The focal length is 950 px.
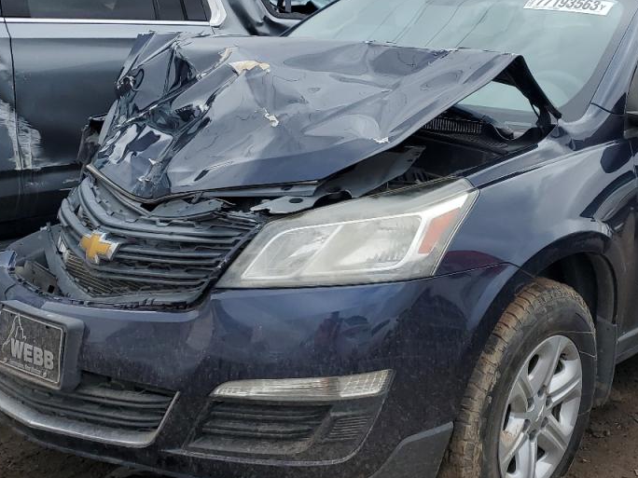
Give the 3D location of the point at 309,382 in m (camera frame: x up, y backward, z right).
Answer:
(-0.34, -2.21, -0.02)

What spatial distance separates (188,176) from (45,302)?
1.63 feet

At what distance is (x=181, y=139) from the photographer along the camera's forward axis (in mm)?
2763

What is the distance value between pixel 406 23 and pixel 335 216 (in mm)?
1555

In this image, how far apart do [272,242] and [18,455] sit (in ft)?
4.60

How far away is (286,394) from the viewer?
7.29 feet

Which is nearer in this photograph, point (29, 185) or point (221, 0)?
point (29, 185)

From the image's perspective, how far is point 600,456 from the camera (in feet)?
10.8

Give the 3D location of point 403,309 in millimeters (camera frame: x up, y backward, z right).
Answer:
(-170, -2258, 203)

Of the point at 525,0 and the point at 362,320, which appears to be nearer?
the point at 362,320

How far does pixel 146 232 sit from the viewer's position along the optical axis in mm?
2511

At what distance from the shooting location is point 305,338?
2212 millimetres

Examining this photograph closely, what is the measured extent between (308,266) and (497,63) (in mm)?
889

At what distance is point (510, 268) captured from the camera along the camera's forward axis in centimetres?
247

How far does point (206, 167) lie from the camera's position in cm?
255

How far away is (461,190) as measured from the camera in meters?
2.46

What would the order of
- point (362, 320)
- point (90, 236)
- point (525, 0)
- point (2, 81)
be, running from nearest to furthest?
1. point (362, 320)
2. point (90, 236)
3. point (525, 0)
4. point (2, 81)

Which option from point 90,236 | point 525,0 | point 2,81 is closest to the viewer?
point 90,236

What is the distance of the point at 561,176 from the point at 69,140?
2.63 m

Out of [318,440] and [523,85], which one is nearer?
[318,440]

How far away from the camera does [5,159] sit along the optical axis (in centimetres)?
436

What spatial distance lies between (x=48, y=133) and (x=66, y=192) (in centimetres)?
28

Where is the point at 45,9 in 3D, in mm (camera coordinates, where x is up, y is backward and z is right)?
(1061, -4552, -1264)
